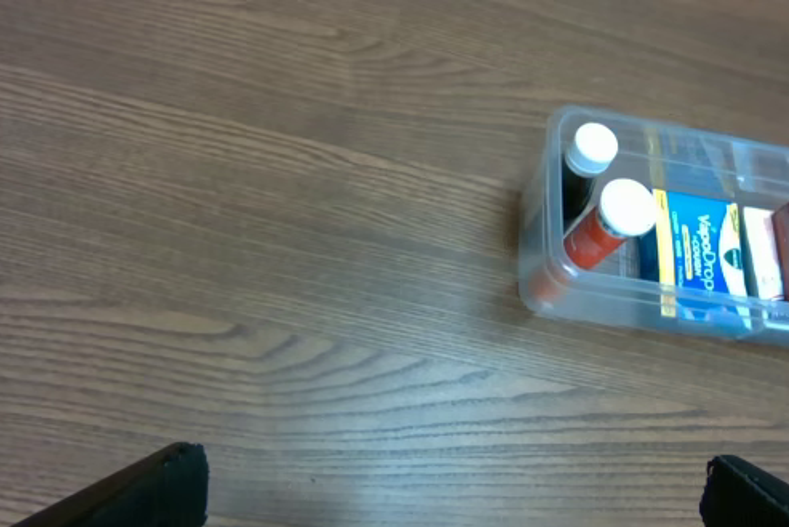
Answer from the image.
Are the gripper fingertips closer than 550 mm to the white cap at (591, 152)?

Yes.

The container at (698, 162): left or right of the hand?

Pretty sure it's right.

Suppose you drive the end effector forward by 180 mm. Would you still come up short of the container at (698, 162)?

Yes.

